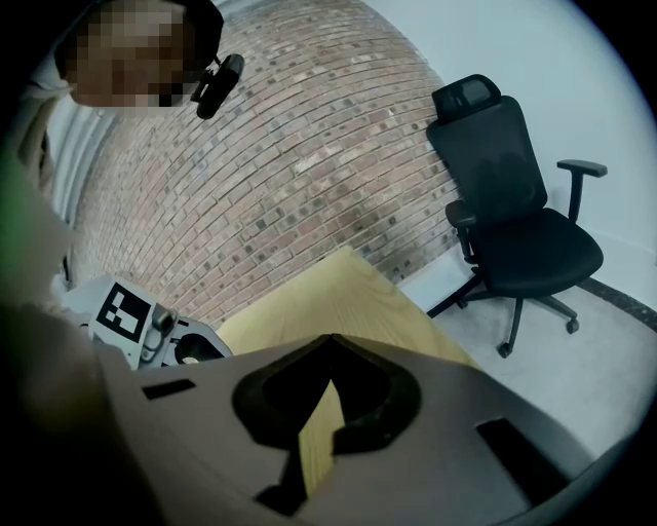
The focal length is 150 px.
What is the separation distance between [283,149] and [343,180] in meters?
0.296

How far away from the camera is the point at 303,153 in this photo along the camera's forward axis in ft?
1.932

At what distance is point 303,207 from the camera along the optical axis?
656 millimetres

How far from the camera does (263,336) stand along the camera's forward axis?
286 mm

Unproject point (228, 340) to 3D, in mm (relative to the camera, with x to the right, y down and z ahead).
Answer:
(-290, 235, 366)

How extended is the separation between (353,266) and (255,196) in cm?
56.0

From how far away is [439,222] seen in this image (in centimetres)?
72.5

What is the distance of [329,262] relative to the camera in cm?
47.4

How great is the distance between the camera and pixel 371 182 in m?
0.646

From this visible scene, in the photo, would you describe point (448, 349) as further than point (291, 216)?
No

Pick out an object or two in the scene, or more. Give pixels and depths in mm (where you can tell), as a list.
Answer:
- black chair [509, 185]
- curved brick wall [307, 154]: 592 mm

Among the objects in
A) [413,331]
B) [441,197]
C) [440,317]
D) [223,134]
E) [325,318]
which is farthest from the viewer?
[440,317]

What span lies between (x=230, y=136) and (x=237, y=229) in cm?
44.7

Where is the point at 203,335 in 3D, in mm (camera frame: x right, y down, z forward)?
(-184, 112, 175)

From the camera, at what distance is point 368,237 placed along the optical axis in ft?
2.360

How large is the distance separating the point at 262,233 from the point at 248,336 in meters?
0.478

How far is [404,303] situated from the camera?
0.550ft
